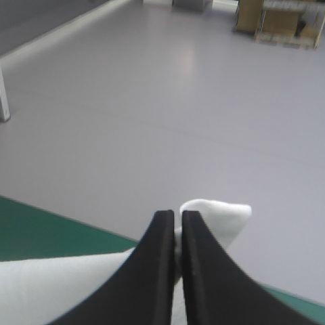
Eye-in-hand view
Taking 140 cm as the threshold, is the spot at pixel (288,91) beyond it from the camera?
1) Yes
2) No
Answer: 1) Yes
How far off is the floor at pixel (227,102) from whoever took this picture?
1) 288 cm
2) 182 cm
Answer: 1) 288 cm
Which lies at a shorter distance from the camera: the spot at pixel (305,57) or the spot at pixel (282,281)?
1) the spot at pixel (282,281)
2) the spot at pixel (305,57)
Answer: 1) the spot at pixel (282,281)
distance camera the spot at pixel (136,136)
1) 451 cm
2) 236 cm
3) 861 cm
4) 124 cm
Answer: 2) 236 cm
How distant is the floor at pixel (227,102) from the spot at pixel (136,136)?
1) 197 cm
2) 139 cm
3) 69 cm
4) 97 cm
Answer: 4) 97 cm
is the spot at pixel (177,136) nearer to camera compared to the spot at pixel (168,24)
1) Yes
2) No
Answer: 1) Yes
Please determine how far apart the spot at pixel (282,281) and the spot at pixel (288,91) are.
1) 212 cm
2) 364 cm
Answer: 1) 212 cm
